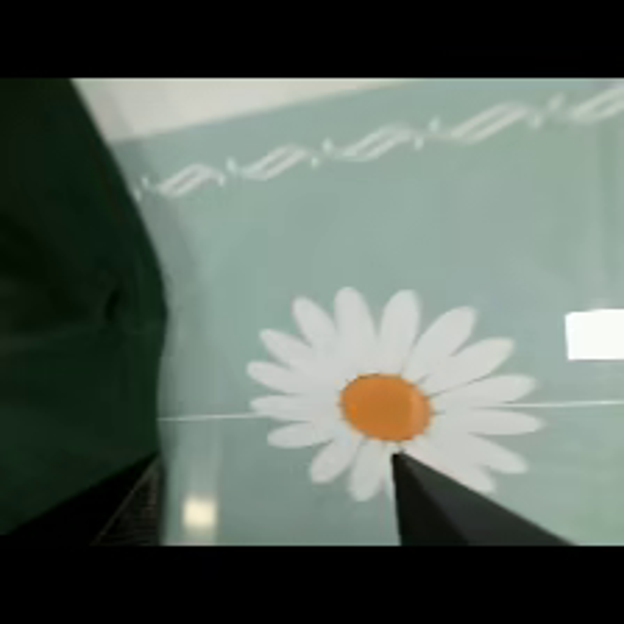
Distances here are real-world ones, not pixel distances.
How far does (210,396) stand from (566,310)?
0.521ft

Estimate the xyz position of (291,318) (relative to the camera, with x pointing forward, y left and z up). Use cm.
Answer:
(27.0, -0.9, 1.2)

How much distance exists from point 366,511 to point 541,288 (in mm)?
147

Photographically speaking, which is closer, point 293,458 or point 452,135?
point 452,135

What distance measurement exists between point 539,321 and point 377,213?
7.6cm

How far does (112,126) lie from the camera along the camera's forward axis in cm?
23.8

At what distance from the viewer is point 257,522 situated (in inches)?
13.76

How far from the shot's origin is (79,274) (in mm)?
277

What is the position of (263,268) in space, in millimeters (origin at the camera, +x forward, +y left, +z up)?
(259, 3, 32)

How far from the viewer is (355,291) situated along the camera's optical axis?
0.26 m

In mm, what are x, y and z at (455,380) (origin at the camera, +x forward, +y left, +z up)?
(270, -78, -14)

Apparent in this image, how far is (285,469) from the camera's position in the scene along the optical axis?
32.2 cm

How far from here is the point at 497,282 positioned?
242 millimetres

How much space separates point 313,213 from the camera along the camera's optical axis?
24.2cm

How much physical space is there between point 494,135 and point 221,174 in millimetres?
97

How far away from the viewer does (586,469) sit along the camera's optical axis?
28.1 cm

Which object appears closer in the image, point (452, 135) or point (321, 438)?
point (452, 135)

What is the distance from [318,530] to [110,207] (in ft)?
0.65

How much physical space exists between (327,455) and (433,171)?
0.479ft

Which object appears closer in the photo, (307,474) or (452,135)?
(452,135)

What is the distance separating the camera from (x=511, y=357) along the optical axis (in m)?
0.26
